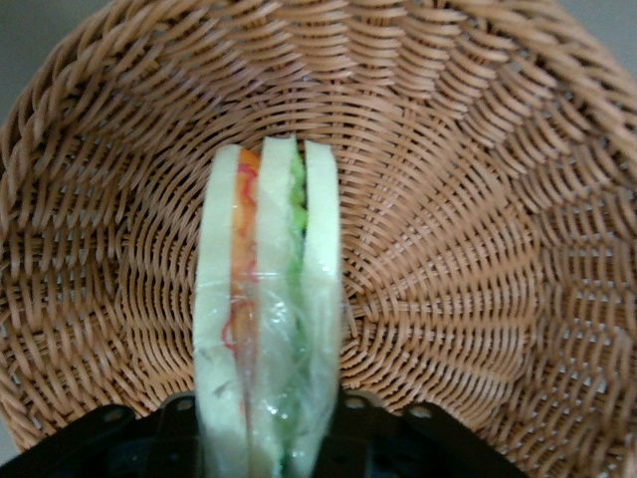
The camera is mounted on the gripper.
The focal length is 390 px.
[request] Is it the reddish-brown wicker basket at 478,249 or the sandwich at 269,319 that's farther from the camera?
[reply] The farther one is the reddish-brown wicker basket.
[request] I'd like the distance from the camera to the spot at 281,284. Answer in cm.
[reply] Roughly 12 centimeters from the viewpoint.
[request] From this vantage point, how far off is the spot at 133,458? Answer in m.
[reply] It's 0.11 meters away.
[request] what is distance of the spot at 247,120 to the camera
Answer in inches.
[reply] 7 inches or so.
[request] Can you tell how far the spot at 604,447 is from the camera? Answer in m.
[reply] About 0.16 meters.
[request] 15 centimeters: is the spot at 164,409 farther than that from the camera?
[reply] no
